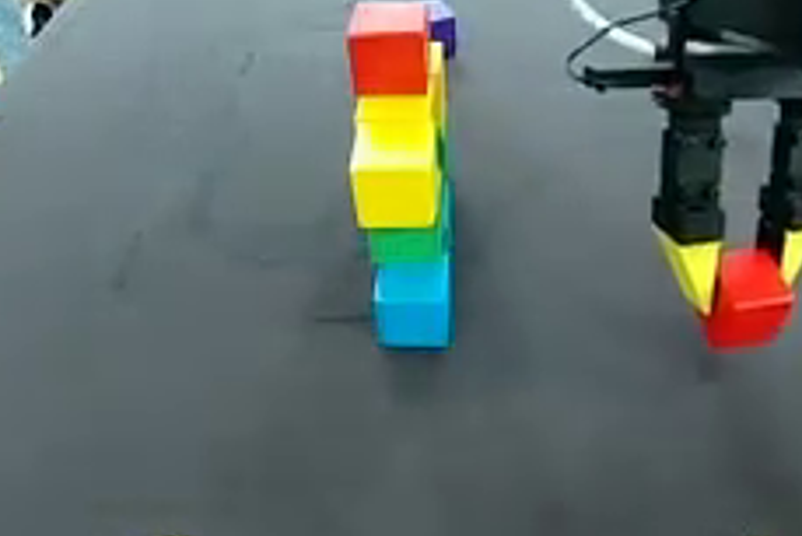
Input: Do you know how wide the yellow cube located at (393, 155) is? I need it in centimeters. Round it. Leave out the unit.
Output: 3
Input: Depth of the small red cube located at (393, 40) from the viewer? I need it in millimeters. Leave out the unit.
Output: 280
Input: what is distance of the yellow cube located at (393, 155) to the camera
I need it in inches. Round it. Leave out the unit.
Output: 11
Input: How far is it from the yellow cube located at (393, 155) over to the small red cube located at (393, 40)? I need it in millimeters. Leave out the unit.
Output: 48
